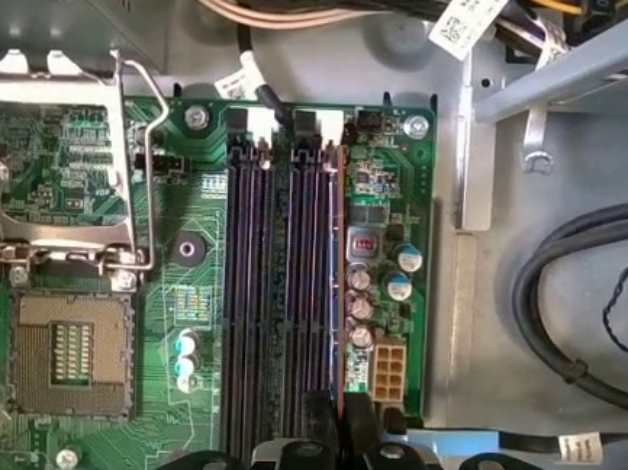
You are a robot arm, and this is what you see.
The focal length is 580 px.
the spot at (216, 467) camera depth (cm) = 10.6
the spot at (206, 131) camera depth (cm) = 18.8
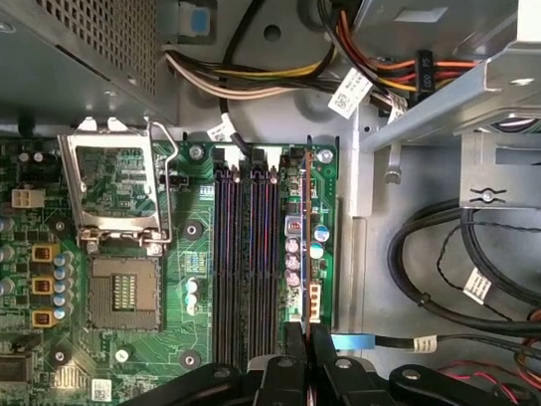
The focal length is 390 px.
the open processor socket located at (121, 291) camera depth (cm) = 22.4
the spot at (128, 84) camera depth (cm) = 15.7
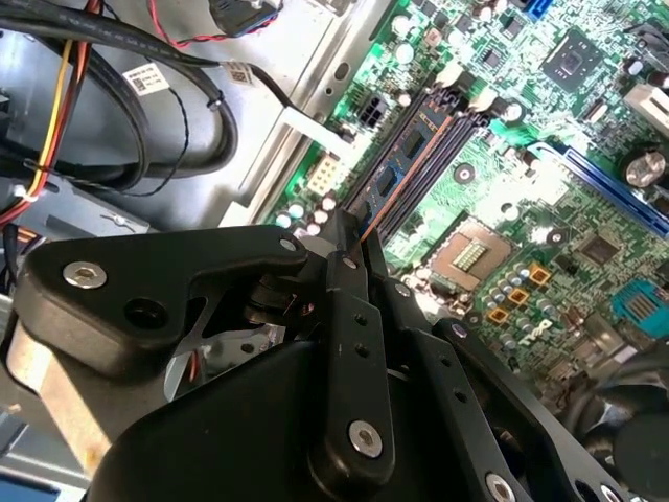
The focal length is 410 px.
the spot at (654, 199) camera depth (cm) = 23.9
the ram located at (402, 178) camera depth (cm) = 15.5
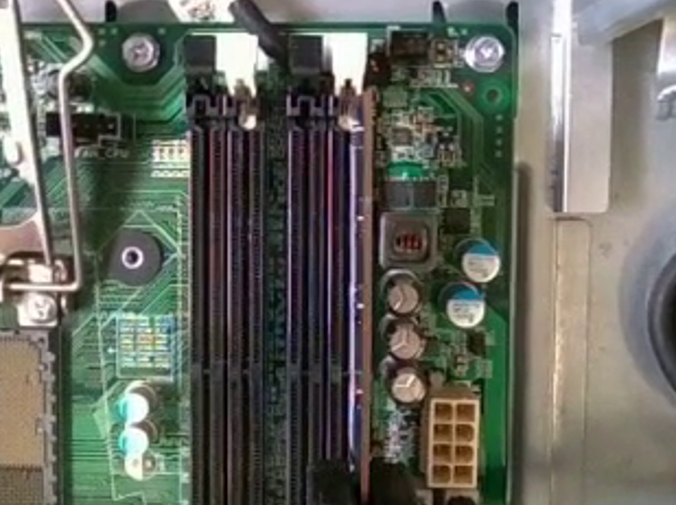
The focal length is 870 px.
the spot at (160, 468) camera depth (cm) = 18.8
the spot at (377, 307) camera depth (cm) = 18.0
